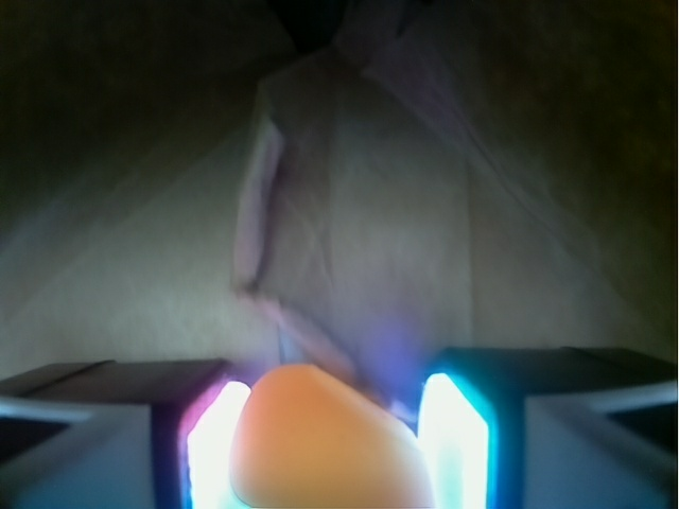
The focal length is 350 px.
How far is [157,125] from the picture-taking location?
0.234 ft

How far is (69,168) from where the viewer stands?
0.067 m

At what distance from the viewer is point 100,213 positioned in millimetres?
69

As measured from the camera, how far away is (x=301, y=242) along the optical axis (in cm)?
7.0

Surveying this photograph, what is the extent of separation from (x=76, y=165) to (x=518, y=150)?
9.0 cm

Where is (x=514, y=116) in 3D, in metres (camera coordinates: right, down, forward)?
(0.038, -0.029, 0.068)

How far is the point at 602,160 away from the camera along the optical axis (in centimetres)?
6.6

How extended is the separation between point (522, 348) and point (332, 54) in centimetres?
7.2

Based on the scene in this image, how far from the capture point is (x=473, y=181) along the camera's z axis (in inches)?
2.86

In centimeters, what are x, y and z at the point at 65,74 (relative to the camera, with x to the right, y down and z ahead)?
(-4.9, -3.6, 6.2)

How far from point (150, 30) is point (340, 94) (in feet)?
0.131

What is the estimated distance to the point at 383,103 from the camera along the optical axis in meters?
0.074

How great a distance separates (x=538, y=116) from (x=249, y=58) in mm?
61

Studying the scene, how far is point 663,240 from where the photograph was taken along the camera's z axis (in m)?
0.067

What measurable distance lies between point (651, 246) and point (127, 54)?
11.4 centimetres

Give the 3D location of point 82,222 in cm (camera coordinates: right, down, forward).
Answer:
(-4.9, -0.8, 6.8)

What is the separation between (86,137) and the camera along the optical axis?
0.219 ft

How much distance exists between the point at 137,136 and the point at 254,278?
3.8 cm
